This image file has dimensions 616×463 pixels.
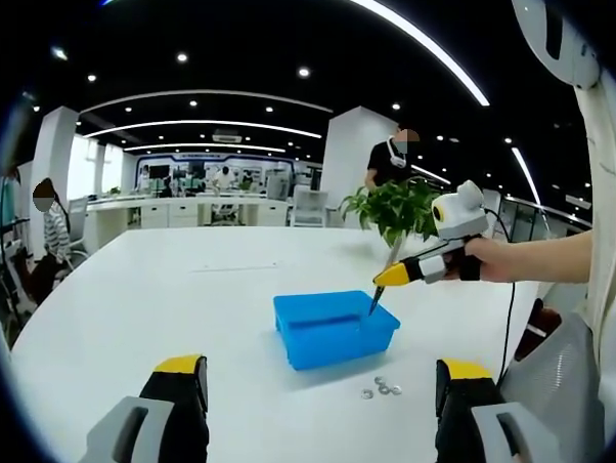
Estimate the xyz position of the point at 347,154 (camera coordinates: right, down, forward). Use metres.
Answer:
(0.601, -1.236, 3.241)

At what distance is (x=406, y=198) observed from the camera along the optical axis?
692mm

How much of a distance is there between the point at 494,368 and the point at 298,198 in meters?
3.000

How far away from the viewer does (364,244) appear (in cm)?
101.7

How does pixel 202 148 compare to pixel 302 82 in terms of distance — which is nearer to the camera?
pixel 302 82

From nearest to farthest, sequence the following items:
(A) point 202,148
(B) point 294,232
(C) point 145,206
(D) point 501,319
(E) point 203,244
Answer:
(D) point 501,319 → (E) point 203,244 → (B) point 294,232 → (C) point 145,206 → (A) point 202,148

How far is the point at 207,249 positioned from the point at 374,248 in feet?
2.323

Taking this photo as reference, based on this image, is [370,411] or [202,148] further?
[202,148]

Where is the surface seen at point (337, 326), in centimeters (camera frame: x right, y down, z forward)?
(4.9, 16.2, 34.4)

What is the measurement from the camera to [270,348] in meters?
0.276

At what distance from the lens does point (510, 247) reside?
18.7 centimetres

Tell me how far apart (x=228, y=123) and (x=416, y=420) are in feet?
17.172

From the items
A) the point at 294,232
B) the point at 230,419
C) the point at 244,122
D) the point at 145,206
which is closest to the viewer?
the point at 230,419

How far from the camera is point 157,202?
2.184 meters

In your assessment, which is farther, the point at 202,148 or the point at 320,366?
the point at 202,148

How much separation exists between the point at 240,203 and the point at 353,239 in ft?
7.003

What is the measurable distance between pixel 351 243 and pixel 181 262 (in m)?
0.733

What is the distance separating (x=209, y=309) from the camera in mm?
349

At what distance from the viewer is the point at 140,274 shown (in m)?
0.432

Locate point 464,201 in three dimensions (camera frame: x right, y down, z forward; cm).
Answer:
(20.5, -4.7, 23.2)

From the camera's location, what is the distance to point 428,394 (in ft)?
0.612

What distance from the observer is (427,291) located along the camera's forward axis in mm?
527

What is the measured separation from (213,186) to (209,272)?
4529mm
